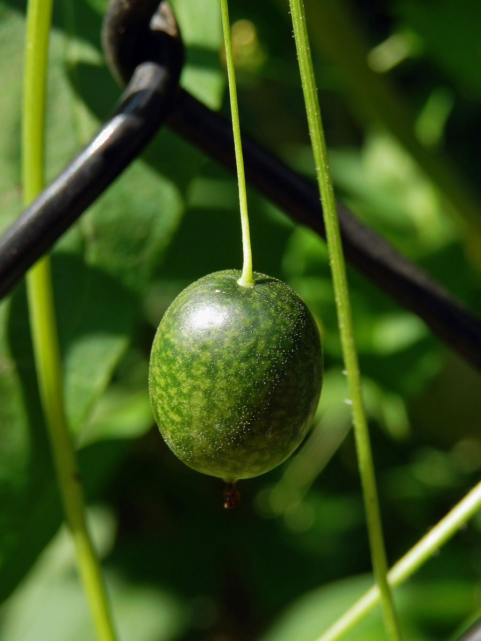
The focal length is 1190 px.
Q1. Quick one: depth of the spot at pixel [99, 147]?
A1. Around 116 millimetres.

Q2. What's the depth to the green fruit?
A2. Around 102 millimetres.

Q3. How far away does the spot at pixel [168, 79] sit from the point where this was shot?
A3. Around 119 millimetres.

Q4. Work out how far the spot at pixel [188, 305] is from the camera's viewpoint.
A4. Around 104 millimetres.

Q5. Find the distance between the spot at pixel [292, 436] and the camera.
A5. Around 104 millimetres.

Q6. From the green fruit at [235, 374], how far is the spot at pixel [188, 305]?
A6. Around 7 millimetres.

